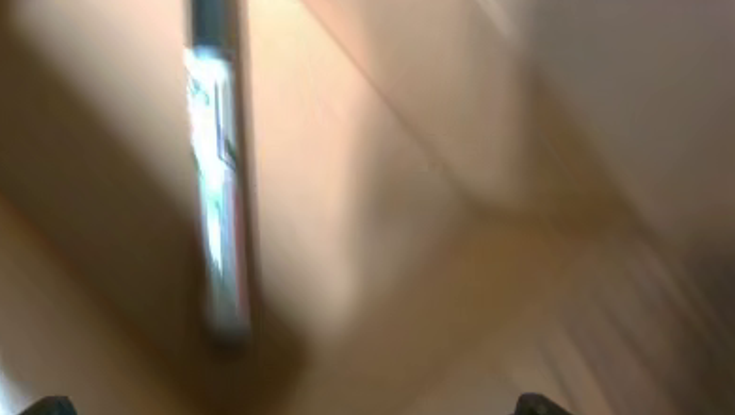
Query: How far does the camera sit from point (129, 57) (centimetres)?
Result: 21.6 cm
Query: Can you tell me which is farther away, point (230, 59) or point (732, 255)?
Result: Point (732, 255)
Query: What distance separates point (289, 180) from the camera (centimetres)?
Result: 23.3 cm
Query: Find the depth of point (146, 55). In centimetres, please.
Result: 21.7 cm
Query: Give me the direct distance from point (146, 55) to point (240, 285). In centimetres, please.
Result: 9.3 cm
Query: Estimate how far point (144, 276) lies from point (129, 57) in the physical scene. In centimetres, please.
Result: 8.1 cm
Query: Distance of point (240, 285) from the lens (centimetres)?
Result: 23.2 cm
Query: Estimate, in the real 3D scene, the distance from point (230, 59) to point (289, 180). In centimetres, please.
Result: 5.0 cm
